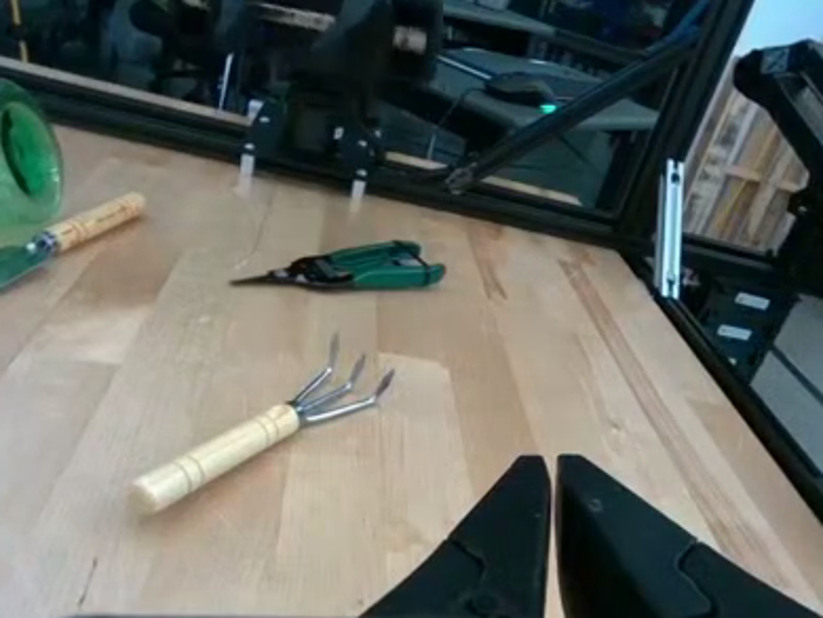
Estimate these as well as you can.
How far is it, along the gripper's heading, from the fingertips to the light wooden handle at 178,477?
0.155 meters.

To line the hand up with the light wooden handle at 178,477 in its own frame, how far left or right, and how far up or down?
Left 0.138 meters, down 0.086 meters.

